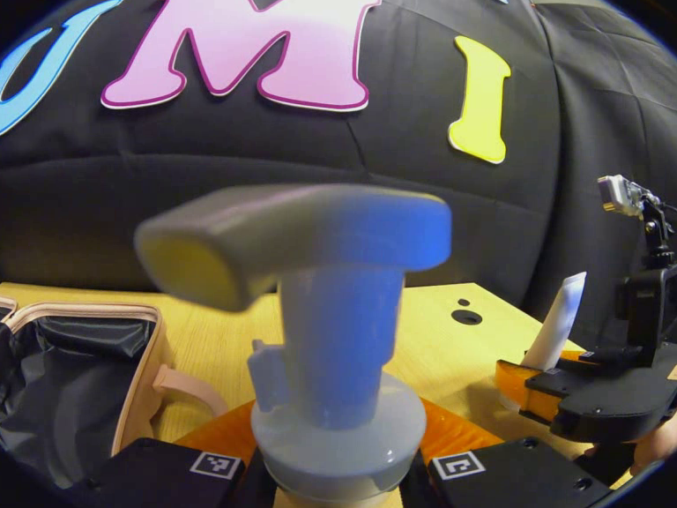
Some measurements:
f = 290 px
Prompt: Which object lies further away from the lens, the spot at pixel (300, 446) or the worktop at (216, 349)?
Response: The worktop at (216, 349) is more distant.

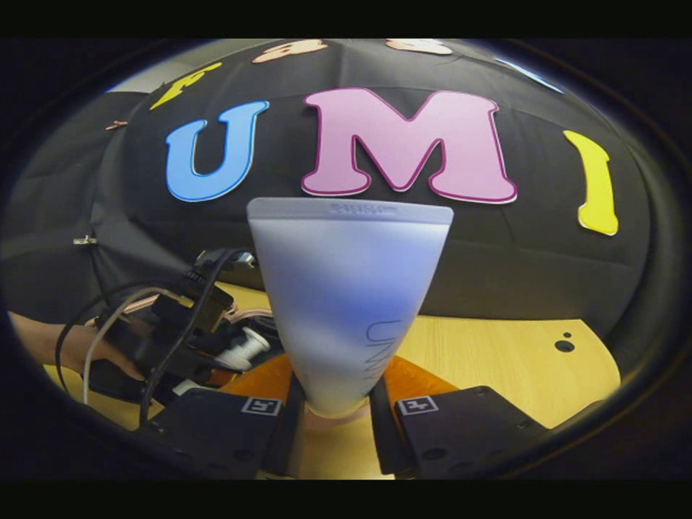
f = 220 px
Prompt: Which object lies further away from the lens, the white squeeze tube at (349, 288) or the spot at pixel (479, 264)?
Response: The spot at pixel (479, 264) is more distant.

